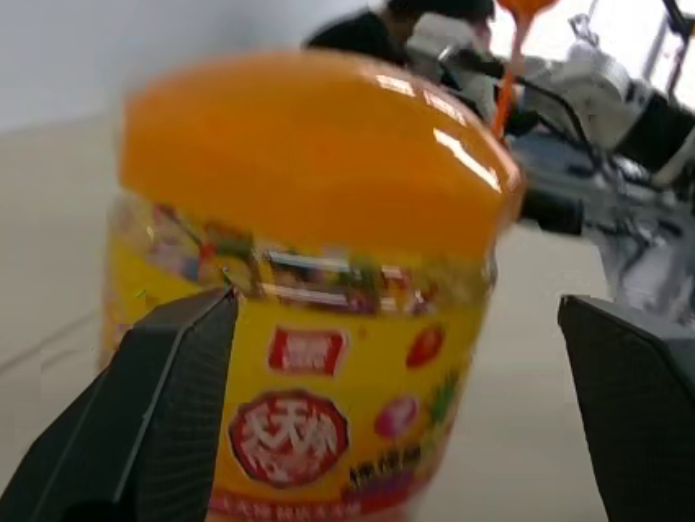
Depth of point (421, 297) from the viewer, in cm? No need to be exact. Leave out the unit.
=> 17
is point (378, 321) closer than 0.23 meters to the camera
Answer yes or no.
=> Yes
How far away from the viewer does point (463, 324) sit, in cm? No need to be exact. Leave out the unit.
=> 18
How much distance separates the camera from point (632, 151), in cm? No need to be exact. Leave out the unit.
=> 47
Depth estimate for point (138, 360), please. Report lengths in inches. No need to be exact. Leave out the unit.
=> 3
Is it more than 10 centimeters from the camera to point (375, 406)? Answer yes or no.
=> Yes
